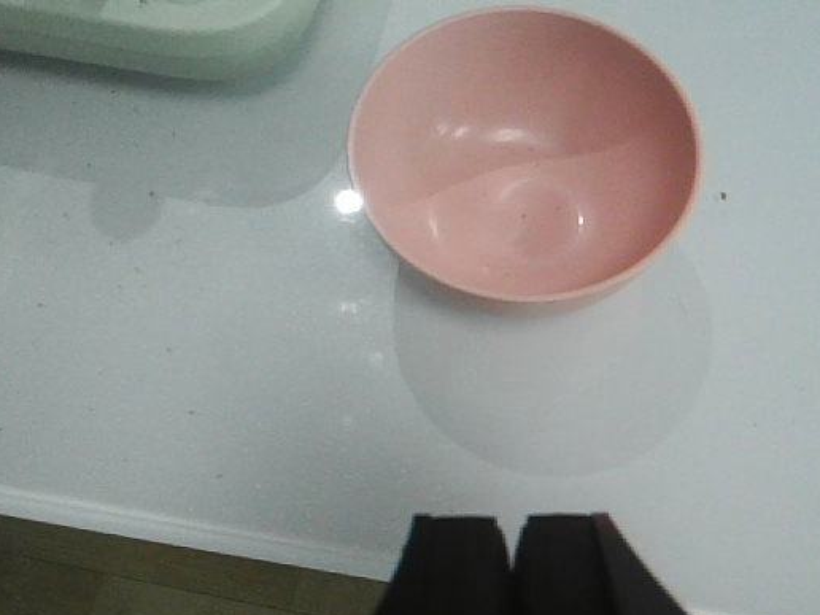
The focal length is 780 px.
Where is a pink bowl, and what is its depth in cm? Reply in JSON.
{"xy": [525, 146], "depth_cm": 35.6}
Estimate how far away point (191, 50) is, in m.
0.320
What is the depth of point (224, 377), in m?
0.322
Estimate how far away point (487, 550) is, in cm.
9.9
